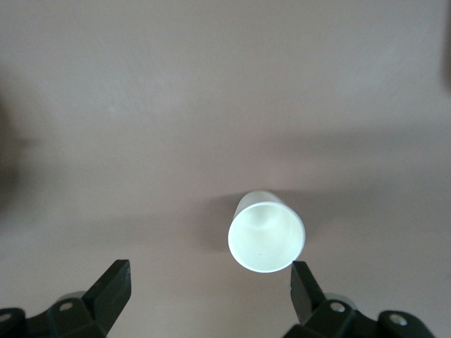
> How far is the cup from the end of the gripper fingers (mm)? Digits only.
195
